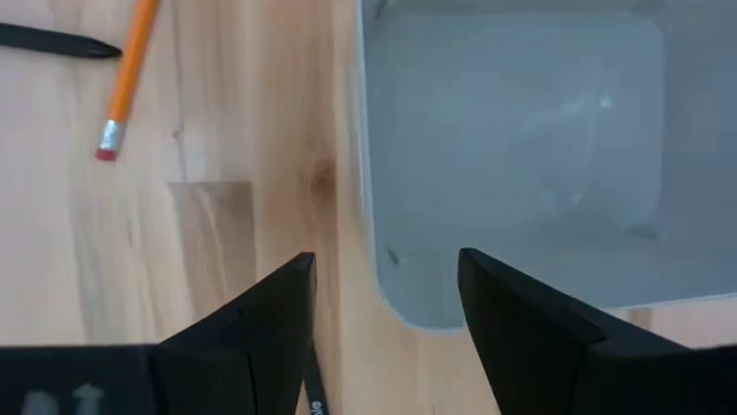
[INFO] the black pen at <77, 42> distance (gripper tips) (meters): 0.178
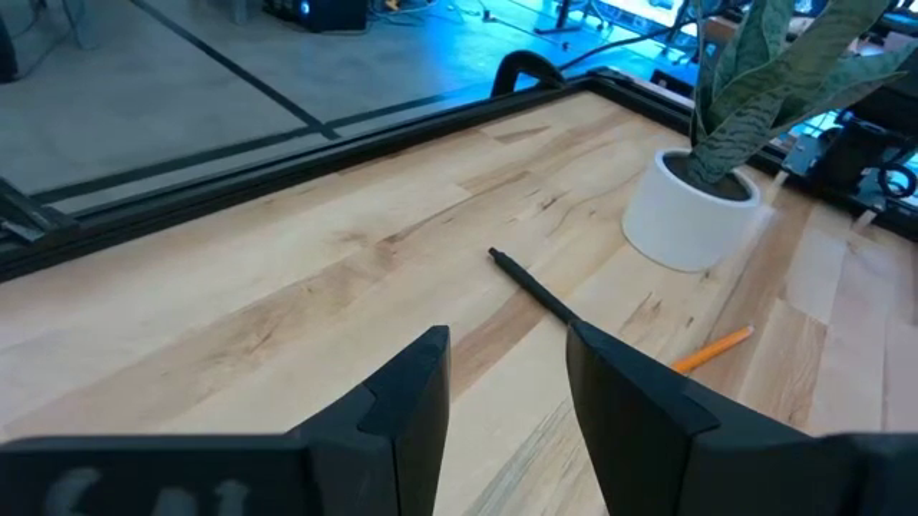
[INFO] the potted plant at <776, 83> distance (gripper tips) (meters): 0.337
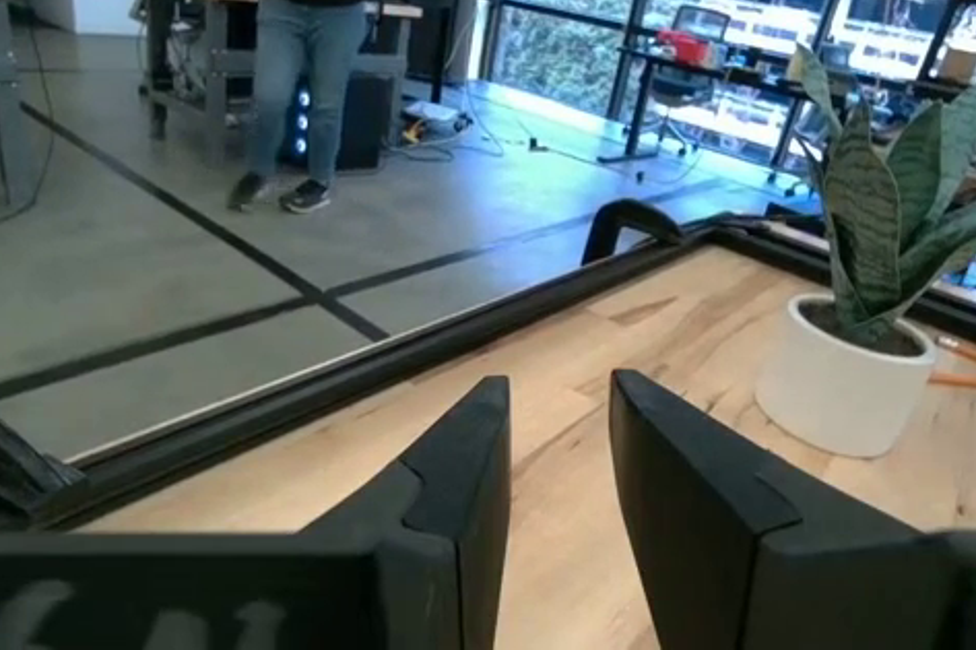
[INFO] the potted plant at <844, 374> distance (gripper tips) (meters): 0.377
